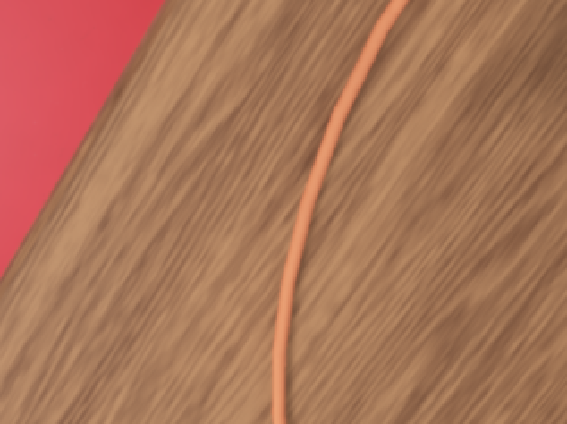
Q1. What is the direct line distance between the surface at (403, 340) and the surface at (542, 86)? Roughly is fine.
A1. Best guess: 8 cm.

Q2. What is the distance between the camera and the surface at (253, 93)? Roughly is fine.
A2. 25 cm.

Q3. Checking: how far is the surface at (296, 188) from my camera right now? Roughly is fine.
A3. 26 cm or so.

